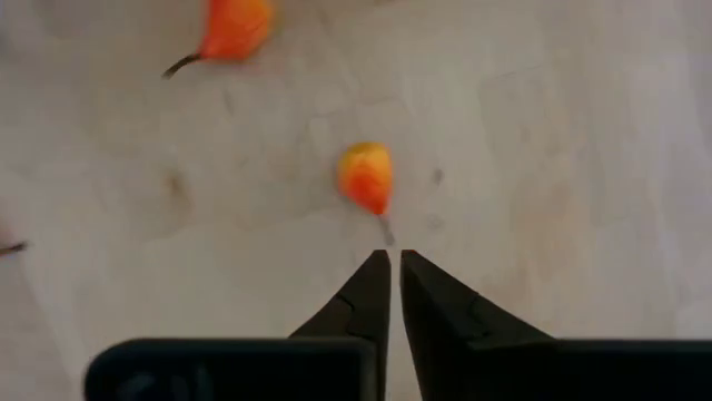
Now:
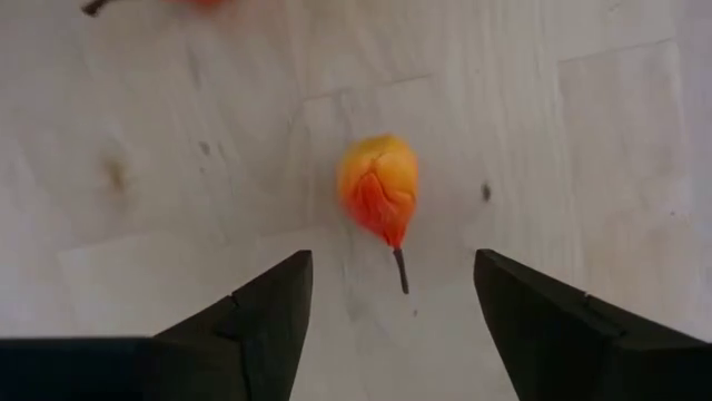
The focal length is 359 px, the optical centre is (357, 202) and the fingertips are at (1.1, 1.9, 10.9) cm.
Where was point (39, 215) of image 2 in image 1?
[120, 218]
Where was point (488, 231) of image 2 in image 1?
[442, 201]
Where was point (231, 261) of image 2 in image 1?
[266, 238]
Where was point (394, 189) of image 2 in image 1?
[378, 177]
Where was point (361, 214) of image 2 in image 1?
[358, 195]
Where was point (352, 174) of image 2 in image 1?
[350, 166]
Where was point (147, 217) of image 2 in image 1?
[201, 213]
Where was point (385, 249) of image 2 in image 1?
[373, 218]
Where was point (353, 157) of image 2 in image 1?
[348, 158]
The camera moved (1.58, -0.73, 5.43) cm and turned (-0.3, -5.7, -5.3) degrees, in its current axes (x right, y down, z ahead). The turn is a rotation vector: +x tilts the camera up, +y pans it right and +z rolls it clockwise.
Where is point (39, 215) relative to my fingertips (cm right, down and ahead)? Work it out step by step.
In image 1: (120, 218)
Lens distortion: small
With the camera's turn undone = (120, 218) rotated by (0.3, 5.7, 5.3) degrees = (168, 196)
Shift in x = 168 - 39 = 129 px
Pixels from centre = 168 - 357 = -189 px
Depth = (focal length · move right - pixels from centre · move ahead) / shift = (359 · 1.58 - (-189) · 5.43) / 129 = (567.22 - (-1026.27)) / 129 = 1593.49 / 129 = 12.4 cm
Right of the camera ≈ -11.2 cm
Down from the camera ≈ 0.4 cm
From the fingertips = (right, down, depth) - fingertips = (-11.2, 0.4, 12.4) - (1.1, 1.9, 10.9) = (-12.3, -1.5, 1.5) cm
Between the fingers? no
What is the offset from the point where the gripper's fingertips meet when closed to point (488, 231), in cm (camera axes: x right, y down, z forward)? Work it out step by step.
In image 1: (442, 201)
Lens distortion: small
With the camera's turn undone = (442, 201) rotated by (0.3, 5.7, 5.3) degrees = (481, 209)
Shift in y = 209 - 231 = -22 px
Pixels from centre = 209 - 202 = 7 px
Depth = (focal length · move down - pixels from centre · move ahead) / shift = (359 · (-0.73) - 7 · 5.43) / (-22) = (-262.07 - 38.01) / (-22) = -300.08 / (-22) = 13.6 cm
Right of the camera = (x - centre x) · depth / focal length = (488 - 357) · 13.6 / 359 = 5.0 cm
Down from the camera = (y - centre y) · depth / focal length = (231 - 202) · 13.6 / 359 = 1.1 cm
From the fingertips = (right, down, depth) - fingertips = (5.0, 1.1, 13.6) - (1.1, 1.9, 10.9) = (3.9, -0.8, 2.7) cm
Between the fingers? no
